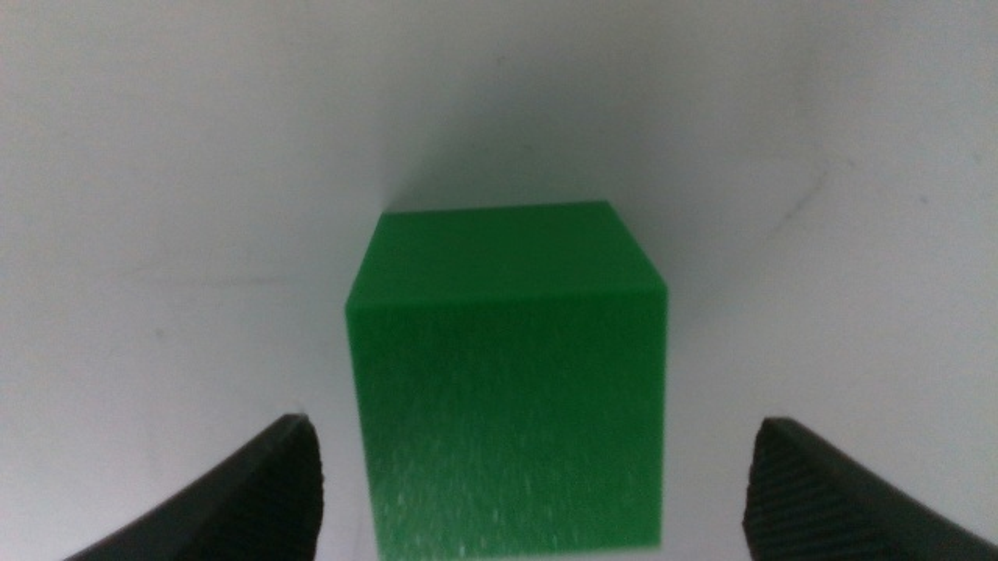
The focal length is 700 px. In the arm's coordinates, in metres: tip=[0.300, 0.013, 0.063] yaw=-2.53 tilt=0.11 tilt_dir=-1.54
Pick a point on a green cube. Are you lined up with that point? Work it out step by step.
Green cube: at (507, 374)
Going straight down, the gripper lands at: (532, 474)
Offset right in the picture ≈ -0.004 m
Offset up in the picture ≈ 0.021 m
Picture right, in the arm's axes = (cos(yaw), sin(yaw)) = (cos(-2.53), sin(-2.53)) = (-0.819, -0.574)
Picture up, in the arm's axes = (-sin(yaw), cos(yaw)) = (0.574, -0.819)
Move = offset right * picture right + offset up * picture up = -0.004 * (-0.819, -0.574) + 0.021 * (0.574, -0.819) = (0.015, -0.015) m
Goal = tip + move = (0.300, 0.013) + (0.015, -0.015) = (0.315, -0.002) m
Length of the move = sqrt(0.015^2 + (-0.015)^2) = 0.021 m
Lined up (within 0.02 m)? 0.021 >= 0.02, so no
